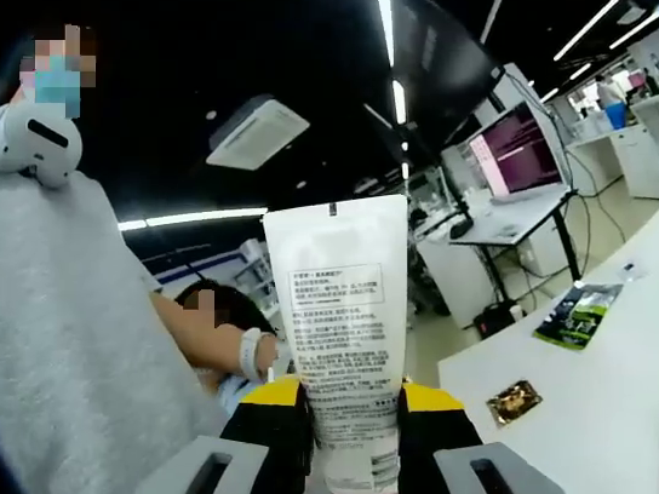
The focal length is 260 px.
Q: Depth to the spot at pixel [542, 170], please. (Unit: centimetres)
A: 44.9 centimetres
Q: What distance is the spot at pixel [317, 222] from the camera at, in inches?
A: 3.6 inches
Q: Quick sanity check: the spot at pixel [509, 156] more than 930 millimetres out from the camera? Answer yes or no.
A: no
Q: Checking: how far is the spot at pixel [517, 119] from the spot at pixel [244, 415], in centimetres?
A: 72.6 centimetres
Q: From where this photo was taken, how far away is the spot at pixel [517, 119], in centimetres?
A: 44.9 centimetres
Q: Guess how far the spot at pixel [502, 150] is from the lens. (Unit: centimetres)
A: 57.4 centimetres
